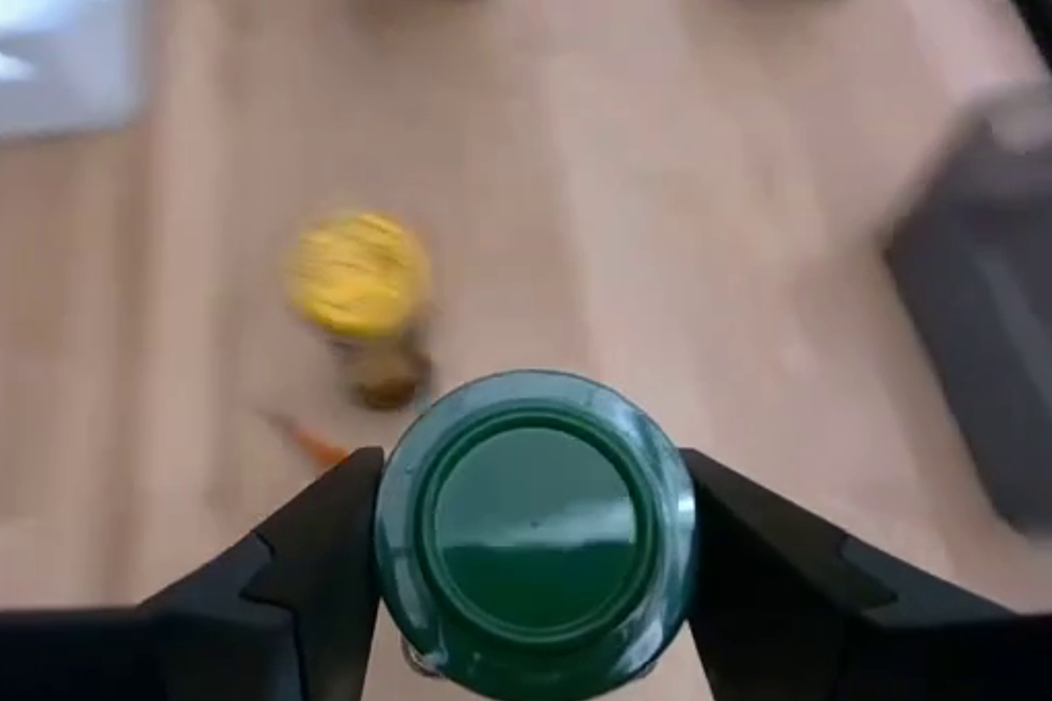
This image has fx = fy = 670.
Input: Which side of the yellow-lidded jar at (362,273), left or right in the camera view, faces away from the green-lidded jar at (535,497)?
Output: Left
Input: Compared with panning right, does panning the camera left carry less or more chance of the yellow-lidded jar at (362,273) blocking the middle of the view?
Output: More
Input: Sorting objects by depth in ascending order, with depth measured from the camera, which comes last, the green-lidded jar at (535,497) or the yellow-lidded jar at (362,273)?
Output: The yellow-lidded jar
